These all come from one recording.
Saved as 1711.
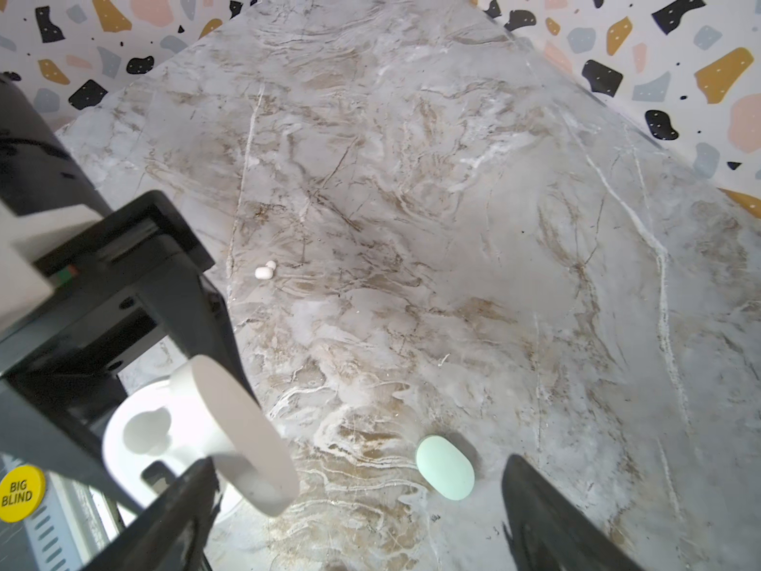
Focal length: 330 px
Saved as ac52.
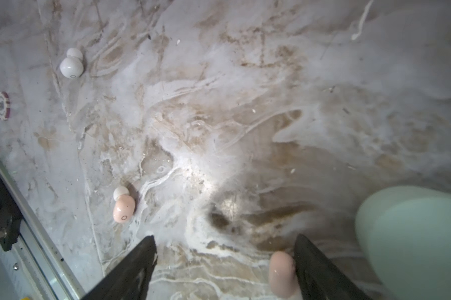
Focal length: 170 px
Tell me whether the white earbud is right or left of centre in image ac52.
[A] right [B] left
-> [B]
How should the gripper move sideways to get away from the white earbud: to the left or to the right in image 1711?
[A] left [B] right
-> [B]
